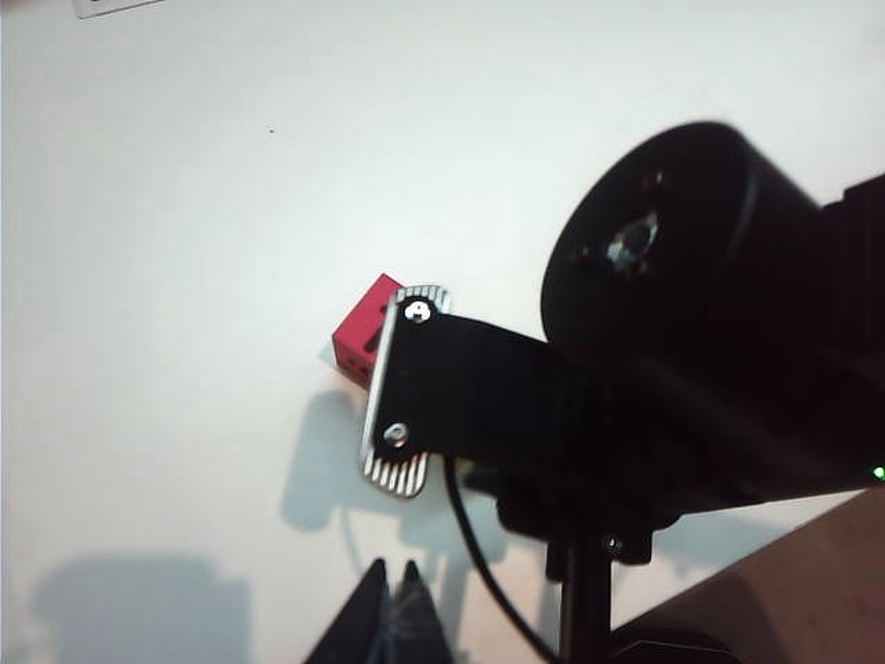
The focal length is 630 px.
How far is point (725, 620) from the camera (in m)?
1.07
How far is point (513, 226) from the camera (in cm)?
45.8
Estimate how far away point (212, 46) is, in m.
0.49
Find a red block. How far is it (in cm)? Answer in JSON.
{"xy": [361, 332], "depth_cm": 36.4}
